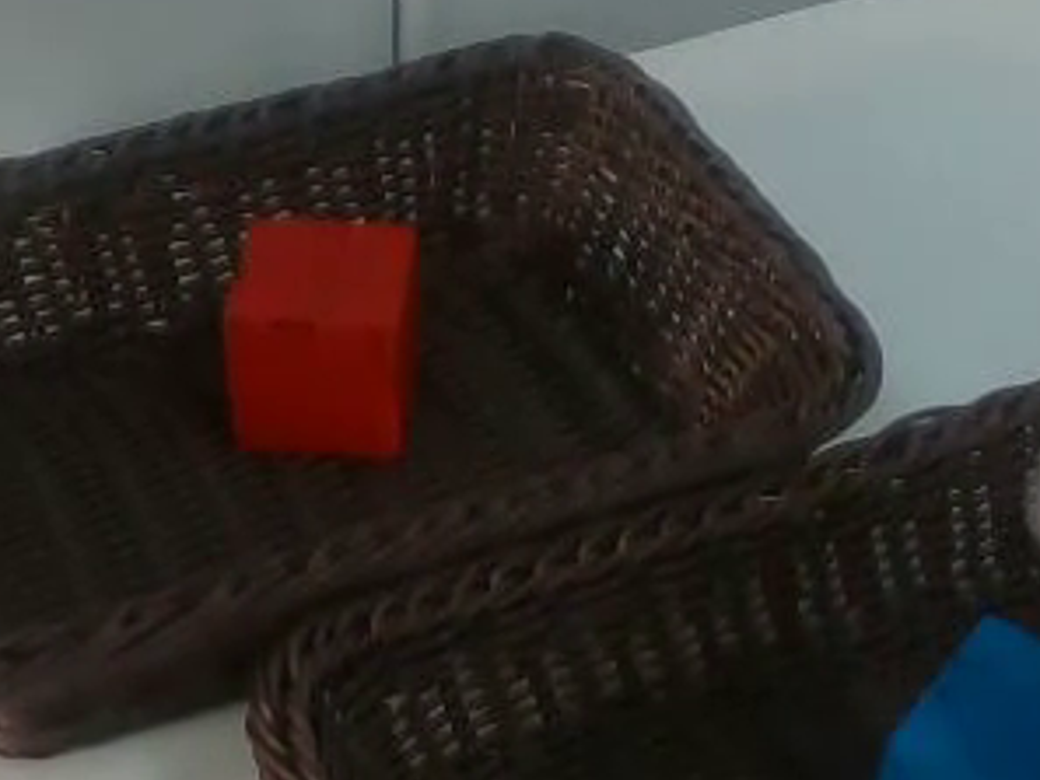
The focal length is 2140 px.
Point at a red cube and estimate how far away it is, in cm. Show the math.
Position in the image: (320, 316)
Edge pixels: (320, 222), (320, 452)
Size in pixels = 452 - 222 = 230 px
True size ≈ 6.5 cm
Distance from the camera = focal length × true size / size in pixels = 2140 × 6.5 / 230 = 60.5 cm
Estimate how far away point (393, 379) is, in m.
0.586
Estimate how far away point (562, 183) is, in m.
0.675
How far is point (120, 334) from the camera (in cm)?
65.4
